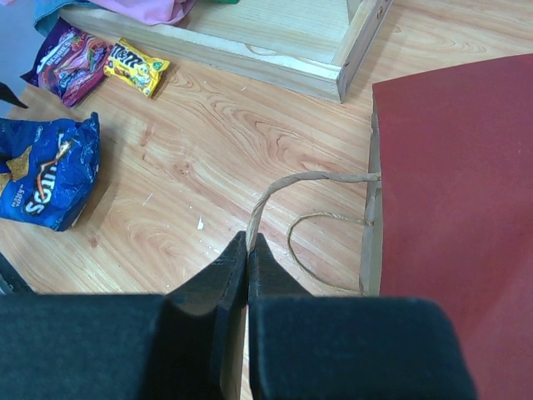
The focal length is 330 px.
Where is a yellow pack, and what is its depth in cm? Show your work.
Position in the image: (128, 64)
Opposite edges: (127, 82), (142, 53)
Apparent span = sqrt((142 - 127)**2 + (82 - 53)**2) = 33 px
Real span ~ 5.0 cm
Distance = focal length * real span / apparent span = 330 * 5.0 / 33 = 50.0 cm
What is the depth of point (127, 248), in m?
0.441
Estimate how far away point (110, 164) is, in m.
0.487
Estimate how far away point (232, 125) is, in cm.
43.2
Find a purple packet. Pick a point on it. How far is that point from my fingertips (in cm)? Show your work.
Where the fingertips would meet: pixel (250, 240), depth ~ 14.9 cm
Purple packet: pixel (71, 58), depth ~ 53.8 cm
Forward = object depth - fingertip depth = 53.8 - 14.9 = 38.9 cm
Right of the fingertips ~ -31.8 cm
Down from the fingertips ~ -25.3 cm
Distance = sqrt(forward**2 + right**2 + down**2) = sqrt(38.9**2 + (-31.8)**2 + (-25.3)**2) = 56.3 cm
